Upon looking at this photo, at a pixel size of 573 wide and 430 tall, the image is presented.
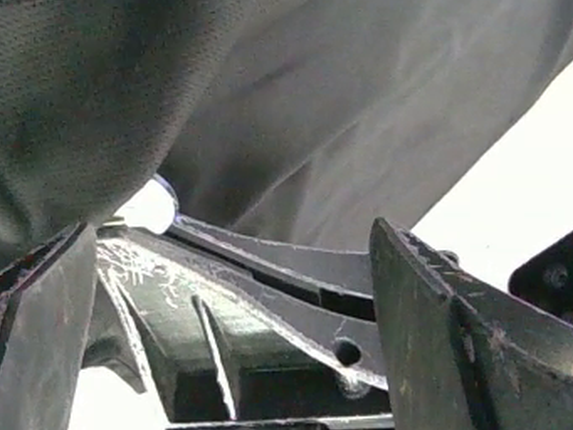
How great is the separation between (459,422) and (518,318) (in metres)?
0.02

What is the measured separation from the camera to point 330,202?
37.0 centimetres

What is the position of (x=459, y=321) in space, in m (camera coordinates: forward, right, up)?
(0.096, 0.024, -0.015)

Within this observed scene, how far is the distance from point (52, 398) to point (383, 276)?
0.07 metres

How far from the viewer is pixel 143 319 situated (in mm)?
196

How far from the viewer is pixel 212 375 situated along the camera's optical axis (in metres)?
0.21

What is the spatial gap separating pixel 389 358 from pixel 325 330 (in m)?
0.06

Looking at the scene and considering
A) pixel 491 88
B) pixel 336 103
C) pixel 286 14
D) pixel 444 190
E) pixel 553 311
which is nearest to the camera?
pixel 286 14

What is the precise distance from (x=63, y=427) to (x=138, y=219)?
0.207 feet

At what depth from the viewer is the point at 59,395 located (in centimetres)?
12.0

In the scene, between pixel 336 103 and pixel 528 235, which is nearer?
pixel 336 103

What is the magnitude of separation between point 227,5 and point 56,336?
0.08m

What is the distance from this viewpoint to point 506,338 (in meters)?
0.09

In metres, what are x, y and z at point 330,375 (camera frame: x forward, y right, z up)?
(0.209, 0.013, -0.049)

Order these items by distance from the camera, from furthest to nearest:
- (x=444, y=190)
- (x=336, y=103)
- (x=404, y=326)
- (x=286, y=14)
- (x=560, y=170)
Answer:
(x=560, y=170) > (x=444, y=190) > (x=336, y=103) > (x=286, y=14) > (x=404, y=326)

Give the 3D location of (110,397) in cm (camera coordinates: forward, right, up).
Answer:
(33.9, -9.0, -9.3)

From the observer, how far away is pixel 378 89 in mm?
293

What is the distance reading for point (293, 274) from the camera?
0.650 ft

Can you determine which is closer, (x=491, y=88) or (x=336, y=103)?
(x=336, y=103)

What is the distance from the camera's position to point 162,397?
0.682ft

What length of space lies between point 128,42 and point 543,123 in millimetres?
552

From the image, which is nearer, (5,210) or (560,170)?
(5,210)

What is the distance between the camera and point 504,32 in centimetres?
37.1
